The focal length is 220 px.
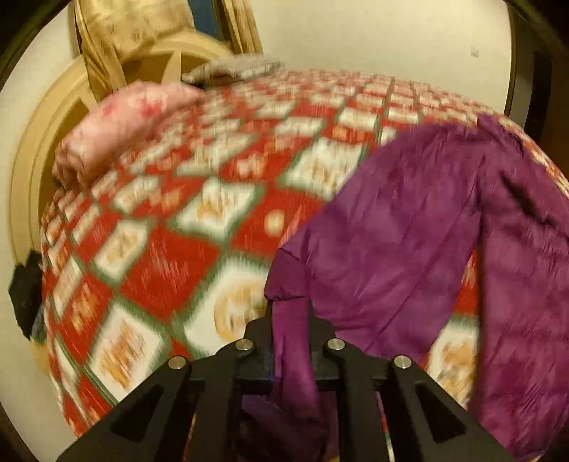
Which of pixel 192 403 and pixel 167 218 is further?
pixel 167 218

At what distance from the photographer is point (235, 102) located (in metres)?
0.570

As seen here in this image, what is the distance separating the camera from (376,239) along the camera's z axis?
16.8cm

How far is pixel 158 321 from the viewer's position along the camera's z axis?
0.490ft

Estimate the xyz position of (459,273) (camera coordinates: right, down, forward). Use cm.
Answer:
(14.7, 2.4, 14.3)

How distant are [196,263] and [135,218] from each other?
151 mm

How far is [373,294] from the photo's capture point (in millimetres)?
140

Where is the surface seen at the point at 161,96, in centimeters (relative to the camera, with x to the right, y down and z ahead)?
(-40.3, -48.0, 49.8)

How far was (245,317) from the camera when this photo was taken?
149mm

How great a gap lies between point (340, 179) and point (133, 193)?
327 mm

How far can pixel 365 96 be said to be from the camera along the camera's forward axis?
0.510m

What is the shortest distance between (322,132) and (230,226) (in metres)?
0.261

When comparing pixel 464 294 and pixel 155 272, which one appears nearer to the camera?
pixel 464 294

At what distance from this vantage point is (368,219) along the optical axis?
177 millimetres

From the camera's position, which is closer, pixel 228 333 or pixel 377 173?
pixel 228 333

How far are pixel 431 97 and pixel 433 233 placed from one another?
0.792 meters

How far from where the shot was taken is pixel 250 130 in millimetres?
385

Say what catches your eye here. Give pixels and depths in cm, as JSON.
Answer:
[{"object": "purple sleeve", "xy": [288, 284], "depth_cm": 14.3}]
